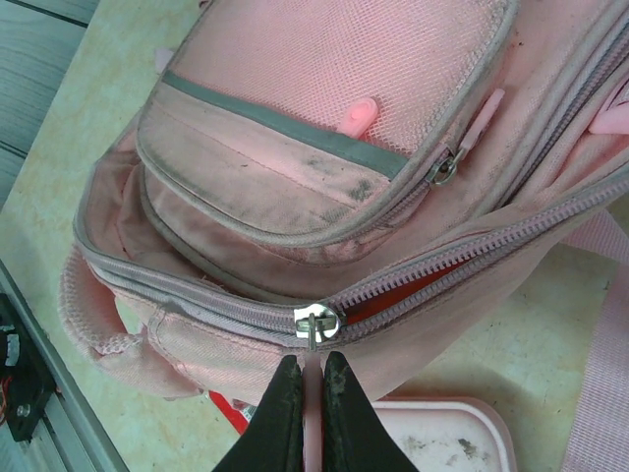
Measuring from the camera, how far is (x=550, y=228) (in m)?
0.117

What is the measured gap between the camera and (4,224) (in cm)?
54.8

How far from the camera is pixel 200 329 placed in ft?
0.434

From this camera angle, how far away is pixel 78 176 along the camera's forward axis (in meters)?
0.457

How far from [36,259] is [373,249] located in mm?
491

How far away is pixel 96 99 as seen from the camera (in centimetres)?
47.5

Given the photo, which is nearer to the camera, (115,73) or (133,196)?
(133,196)

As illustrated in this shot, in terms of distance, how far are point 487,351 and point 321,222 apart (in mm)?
110

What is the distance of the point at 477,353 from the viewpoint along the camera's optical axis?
18.8cm

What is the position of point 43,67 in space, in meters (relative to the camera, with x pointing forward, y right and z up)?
(0.582, -0.418, 0.257)

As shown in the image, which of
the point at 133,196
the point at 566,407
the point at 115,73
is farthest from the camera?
the point at 115,73

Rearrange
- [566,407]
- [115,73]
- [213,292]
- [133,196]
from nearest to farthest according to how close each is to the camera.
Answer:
1. [213,292]
2. [566,407]
3. [133,196]
4. [115,73]

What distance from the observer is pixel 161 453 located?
28.6 cm

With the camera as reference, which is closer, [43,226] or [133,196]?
[133,196]

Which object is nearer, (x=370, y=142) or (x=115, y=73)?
(x=370, y=142)

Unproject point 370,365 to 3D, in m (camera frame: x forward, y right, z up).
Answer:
(0.130, 0.018, -0.044)

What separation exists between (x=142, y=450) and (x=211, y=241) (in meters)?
0.222

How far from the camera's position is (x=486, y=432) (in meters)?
0.162

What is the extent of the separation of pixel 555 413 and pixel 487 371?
0.101 ft

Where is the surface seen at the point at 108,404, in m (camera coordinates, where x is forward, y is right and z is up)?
(0.334, -0.182, -0.149)

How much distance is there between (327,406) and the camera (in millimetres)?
74

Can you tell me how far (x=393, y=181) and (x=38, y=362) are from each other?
44.1 centimetres

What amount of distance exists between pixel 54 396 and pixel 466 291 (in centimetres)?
42.7
